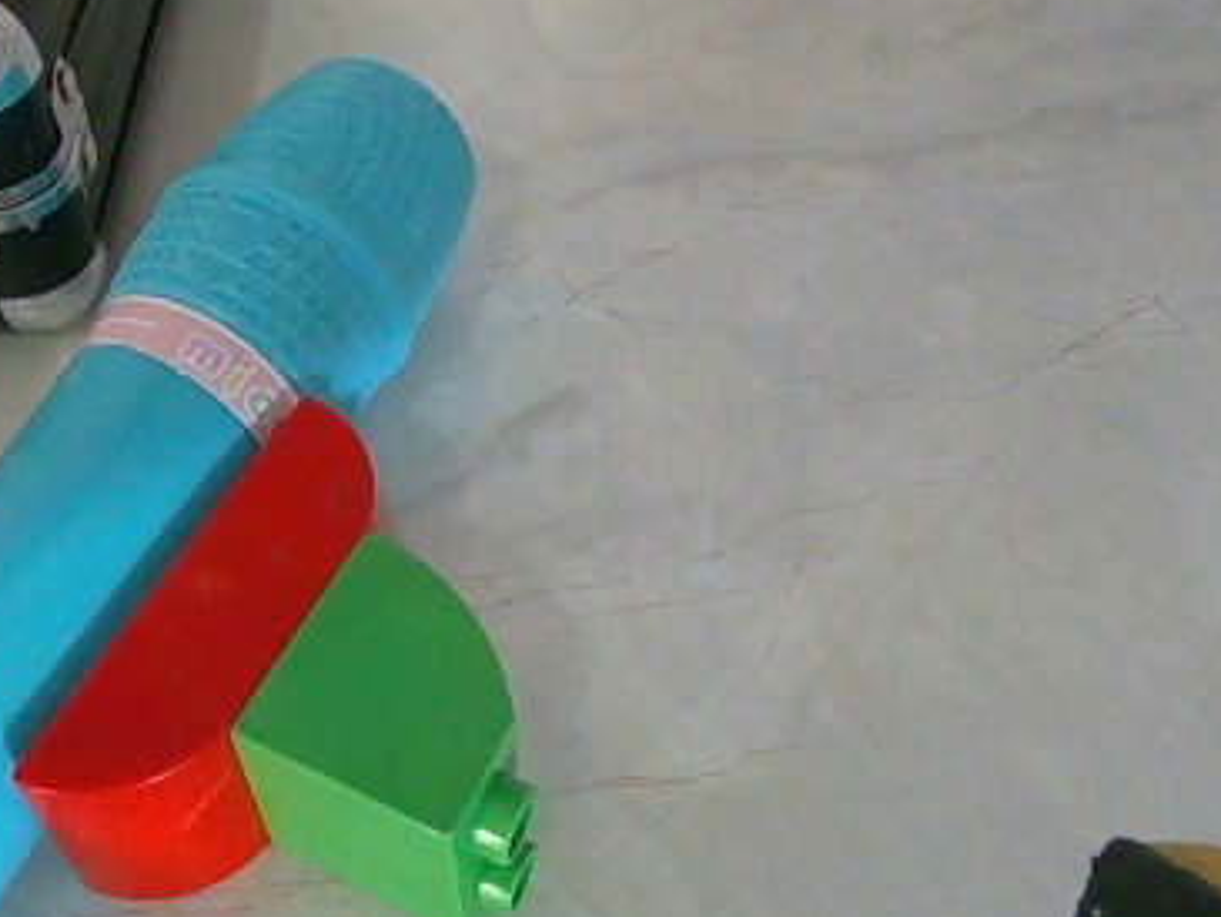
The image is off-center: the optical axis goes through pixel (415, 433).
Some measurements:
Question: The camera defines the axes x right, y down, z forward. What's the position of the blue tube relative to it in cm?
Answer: (-3.9, 0.8, 16.9)

